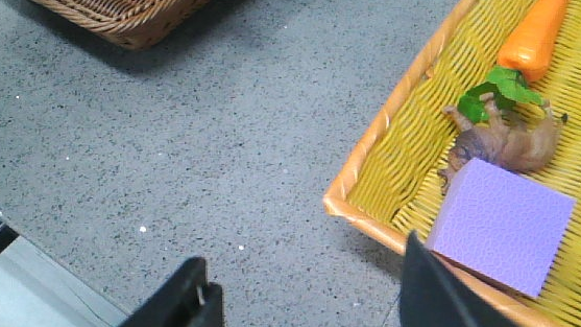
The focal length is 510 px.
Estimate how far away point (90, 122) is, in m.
0.43
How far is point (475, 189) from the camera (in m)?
0.30
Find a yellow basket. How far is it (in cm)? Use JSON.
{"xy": [386, 190], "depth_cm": 35.3}
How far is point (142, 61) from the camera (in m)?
0.47
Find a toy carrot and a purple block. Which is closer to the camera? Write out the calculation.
Toy carrot: pixel (527, 49), depth ≈ 41.5 cm
Purple block: pixel (502, 224), depth ≈ 29.0 cm
Compare the depths: 29.0 < 41.5
Answer: purple block
